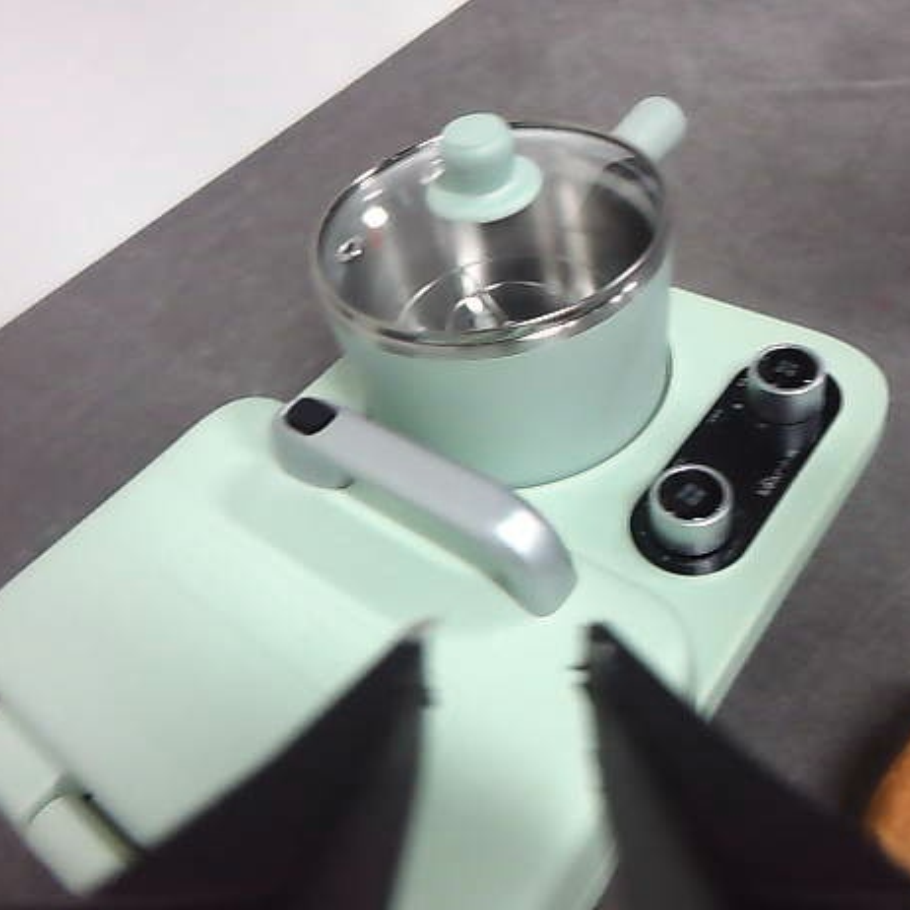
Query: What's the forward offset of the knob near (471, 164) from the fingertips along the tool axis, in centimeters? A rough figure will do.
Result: 27 centimeters
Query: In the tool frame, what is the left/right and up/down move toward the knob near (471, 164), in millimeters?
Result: left 15 millimeters and up 48 millimeters
